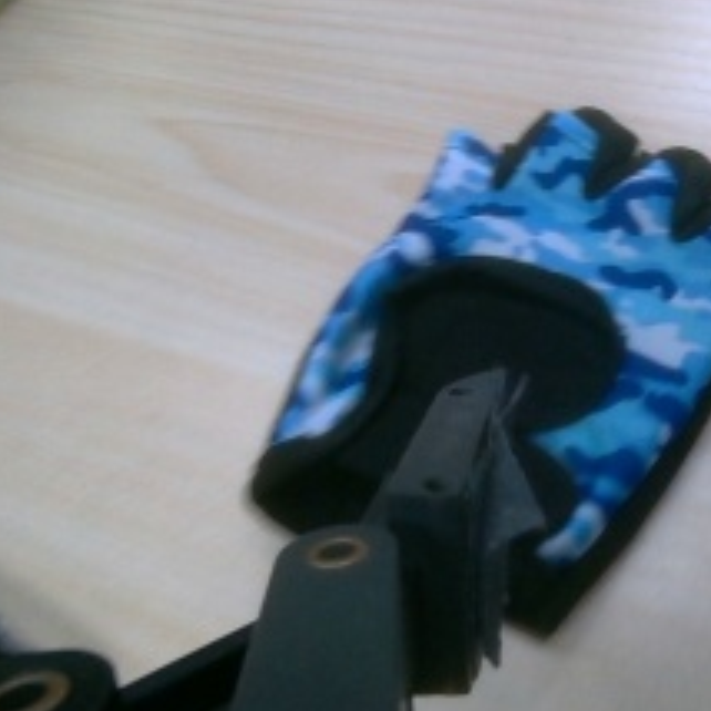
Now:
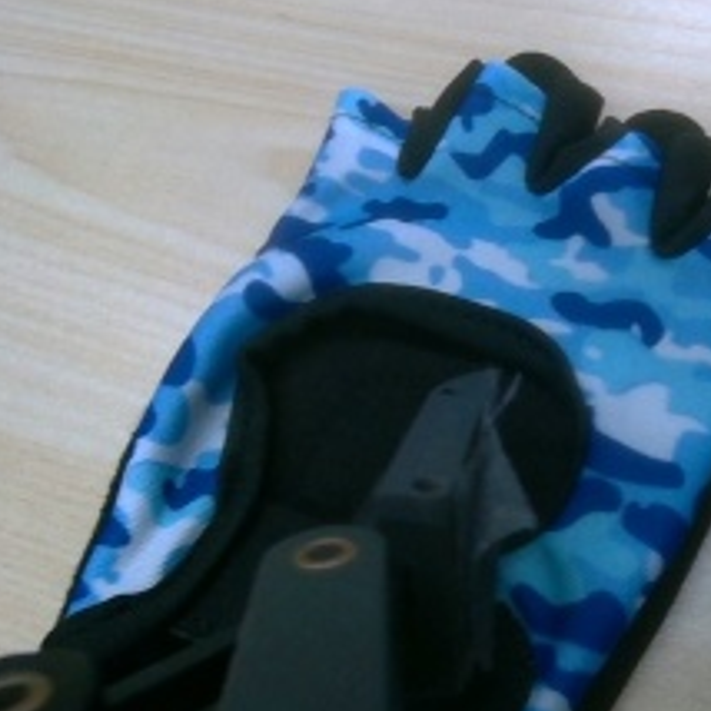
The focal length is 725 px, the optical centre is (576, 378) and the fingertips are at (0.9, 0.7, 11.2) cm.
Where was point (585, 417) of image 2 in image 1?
[619, 342]
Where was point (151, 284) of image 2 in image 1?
[309, 262]
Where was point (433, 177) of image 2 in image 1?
[516, 189]
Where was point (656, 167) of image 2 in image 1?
[675, 183]
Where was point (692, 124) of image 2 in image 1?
[702, 156]
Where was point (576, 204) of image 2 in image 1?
[617, 206]
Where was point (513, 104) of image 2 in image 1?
[574, 140]
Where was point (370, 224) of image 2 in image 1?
[472, 217]
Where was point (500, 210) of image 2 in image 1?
[562, 211]
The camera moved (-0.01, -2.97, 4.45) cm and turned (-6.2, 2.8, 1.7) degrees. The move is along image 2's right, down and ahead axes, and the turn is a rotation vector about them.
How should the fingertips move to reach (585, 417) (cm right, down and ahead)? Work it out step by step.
Match in image 1: (619, 342)
Lens distortion: small
With the camera's turn undone = (619, 342) rotated by (6.2, -2.8, -1.7) degrees = (582, 262)
Parallax in y = 262 - 417 = -155 px
Pixels from centre = 262 - 378 = -116 px
Depth = (focal length * move down - pixels from centre * move ahead) / parallax = (725 * (-2.97) - (-116) * 4.45) / (-155) = (-2153.25 - (-516.2)) / (-155) = -1637.05 / (-155) = 10.6 cm
Right of the camera = (x - centre x) * depth / focal length = (585 - 576) * 10.6 / 725 = 0.1 cm
Down from the camera = (y - centre y) * depth / focal length = (417 - 378) * 10.6 / 725 = 0.6 cm
From the fingertips = (right, down, depth) - fingertips = (0.1, 0.6, 10.6) - (0.9, 0.7, 11.2) = (-0.8, -0.1, -0.6) cm
Is that point where the fingertips would close? yes
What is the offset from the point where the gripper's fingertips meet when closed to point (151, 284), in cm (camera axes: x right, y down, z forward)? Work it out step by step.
Match in image 1: (309, 262)
Lens distortion: small
With the camera's turn undone = (309, 262) rotated by (6.2, -2.8, -1.7) degrees = (256, 186)
Parallax in x = 256 - 151 = 105 px
Pixels from centre = 256 - 576 = -320 px
Depth = (focal length * move right - pixels from centre * move ahead) / parallax = (725 * (-0.01) - (-320) * 4.45) / 105 = (-7.25 - (-1424)) / 105 = 1416.75 / 105 = 13.5 cm
Right of the camera = (x - centre x) * depth / focal length = (151 - 576) * 13.5 / 725 = -7.9 cm
Down from the camera = (y - centre y) * depth / focal length = (284 - 378) * 13.5 / 725 = -1.8 cm
From the fingertips = (right, down, depth) - fingertips = (-7.9, -1.8, 13.5) - (0.9, 0.7, 11.2) = (-8.8, -2.5, 2.3) cm
Is that point where the fingertips would close? no
